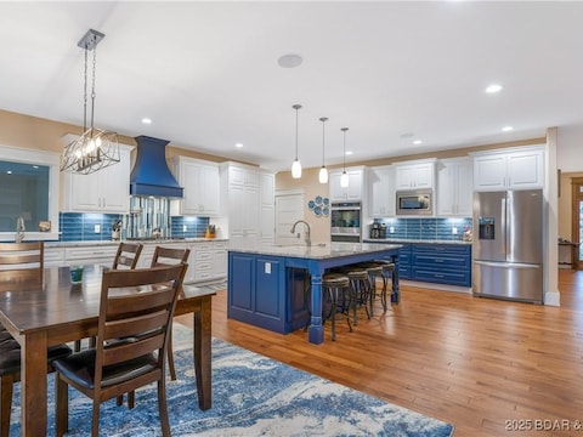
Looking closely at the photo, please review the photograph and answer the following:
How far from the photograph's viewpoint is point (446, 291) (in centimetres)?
627

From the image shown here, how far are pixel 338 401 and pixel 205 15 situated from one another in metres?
2.79

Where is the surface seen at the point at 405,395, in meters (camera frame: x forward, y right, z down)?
(2.45, 0.78, 1.23)

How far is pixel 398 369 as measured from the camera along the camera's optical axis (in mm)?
2866

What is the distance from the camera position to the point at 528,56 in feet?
10.1

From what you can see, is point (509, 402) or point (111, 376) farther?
point (509, 402)

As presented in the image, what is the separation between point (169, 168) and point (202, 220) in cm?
128

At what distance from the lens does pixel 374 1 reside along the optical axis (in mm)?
2278

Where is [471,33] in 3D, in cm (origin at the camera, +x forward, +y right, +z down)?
(269, 134, -139)

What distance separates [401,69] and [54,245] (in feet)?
14.7

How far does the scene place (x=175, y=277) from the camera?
5.65 feet

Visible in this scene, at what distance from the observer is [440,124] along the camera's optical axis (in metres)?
5.05

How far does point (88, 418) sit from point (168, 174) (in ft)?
14.2

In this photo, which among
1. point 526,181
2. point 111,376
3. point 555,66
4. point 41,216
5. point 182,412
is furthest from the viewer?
point 526,181

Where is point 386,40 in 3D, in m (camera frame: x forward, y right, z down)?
(2.75, 0.73, -1.40)

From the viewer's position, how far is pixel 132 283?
1.55m

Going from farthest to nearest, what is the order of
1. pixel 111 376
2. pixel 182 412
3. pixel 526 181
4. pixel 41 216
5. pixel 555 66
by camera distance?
pixel 526 181 → pixel 41 216 → pixel 555 66 → pixel 182 412 → pixel 111 376

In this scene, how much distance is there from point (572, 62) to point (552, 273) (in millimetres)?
3364

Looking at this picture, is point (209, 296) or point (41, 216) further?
point (41, 216)

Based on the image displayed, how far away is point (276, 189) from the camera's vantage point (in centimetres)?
917

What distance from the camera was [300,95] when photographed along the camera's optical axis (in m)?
3.85

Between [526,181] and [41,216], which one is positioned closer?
[41,216]

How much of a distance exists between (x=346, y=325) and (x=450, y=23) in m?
3.07
